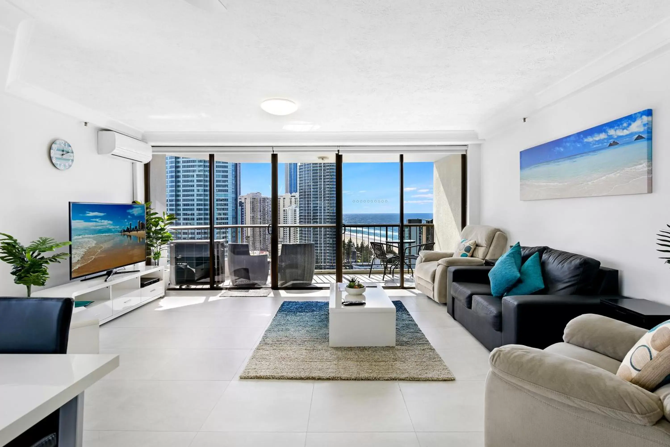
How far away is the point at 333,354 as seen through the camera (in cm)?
305

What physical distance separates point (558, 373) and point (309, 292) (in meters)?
4.31

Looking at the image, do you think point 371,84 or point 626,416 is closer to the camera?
point 626,416

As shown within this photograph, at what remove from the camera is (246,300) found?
200 inches

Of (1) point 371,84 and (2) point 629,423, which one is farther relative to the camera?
(1) point 371,84

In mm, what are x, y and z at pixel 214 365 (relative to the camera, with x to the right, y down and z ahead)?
(-953, 1117, 2875)

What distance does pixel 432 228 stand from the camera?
580 centimetres

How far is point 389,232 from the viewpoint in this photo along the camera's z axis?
19.1ft

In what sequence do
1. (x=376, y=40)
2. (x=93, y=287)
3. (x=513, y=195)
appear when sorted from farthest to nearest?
1. (x=513, y=195)
2. (x=93, y=287)
3. (x=376, y=40)

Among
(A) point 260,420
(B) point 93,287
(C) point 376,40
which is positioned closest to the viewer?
(A) point 260,420

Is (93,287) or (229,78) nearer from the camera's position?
(229,78)

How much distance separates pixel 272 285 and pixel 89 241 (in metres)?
2.60

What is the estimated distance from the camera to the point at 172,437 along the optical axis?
195 cm

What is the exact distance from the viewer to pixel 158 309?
15.1ft

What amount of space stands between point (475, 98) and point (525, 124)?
873 mm

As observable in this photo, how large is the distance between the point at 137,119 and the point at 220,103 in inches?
54.6

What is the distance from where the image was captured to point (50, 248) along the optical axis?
303cm

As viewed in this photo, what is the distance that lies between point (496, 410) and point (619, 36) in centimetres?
253

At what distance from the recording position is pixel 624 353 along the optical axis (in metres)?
1.85

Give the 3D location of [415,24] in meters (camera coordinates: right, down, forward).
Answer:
(0.50, -1.24, 2.27)

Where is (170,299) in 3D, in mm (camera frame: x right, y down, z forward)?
(-2343, 1077, 5180)

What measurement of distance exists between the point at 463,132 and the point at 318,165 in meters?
2.21

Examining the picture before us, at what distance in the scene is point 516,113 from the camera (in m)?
4.14
